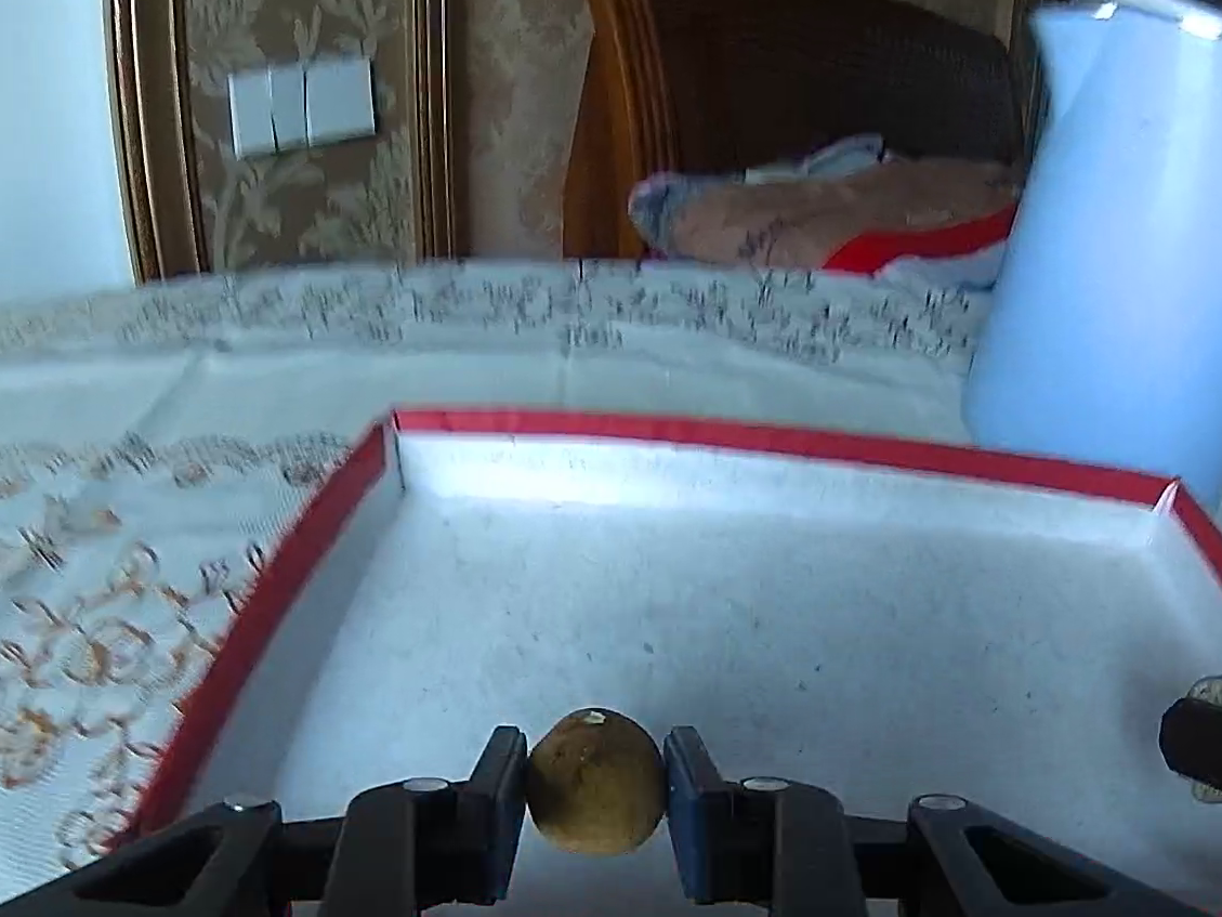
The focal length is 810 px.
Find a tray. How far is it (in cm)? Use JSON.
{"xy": [819, 455], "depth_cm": 28.2}
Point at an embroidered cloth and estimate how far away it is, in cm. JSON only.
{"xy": [5, 505], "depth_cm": 29.4}
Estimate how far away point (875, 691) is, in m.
0.23
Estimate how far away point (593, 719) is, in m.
0.14
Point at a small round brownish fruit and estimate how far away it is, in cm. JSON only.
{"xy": [594, 781], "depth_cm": 13.4}
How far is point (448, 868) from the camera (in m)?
0.10
